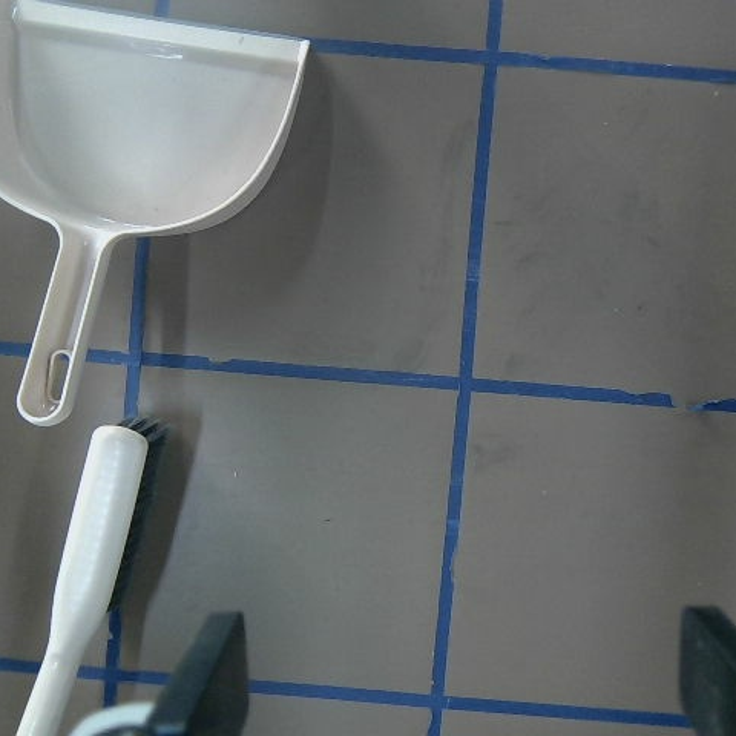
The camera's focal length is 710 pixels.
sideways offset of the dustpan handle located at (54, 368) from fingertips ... left: 242mm
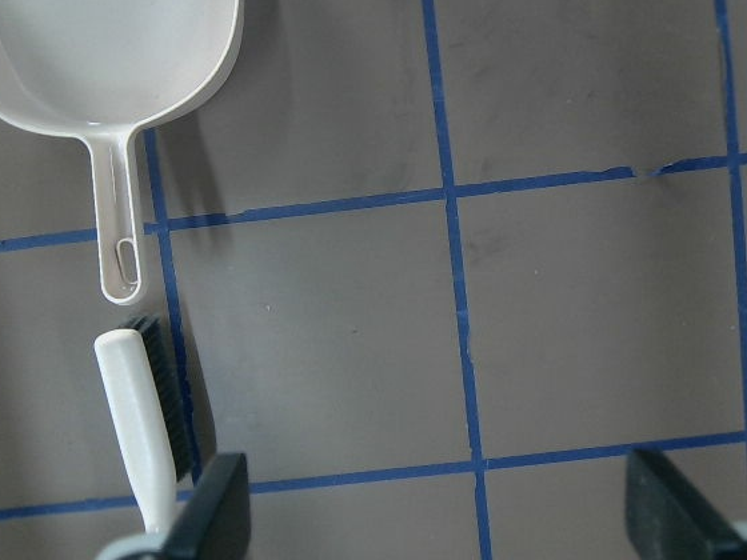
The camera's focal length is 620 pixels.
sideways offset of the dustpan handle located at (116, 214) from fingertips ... left: 215mm
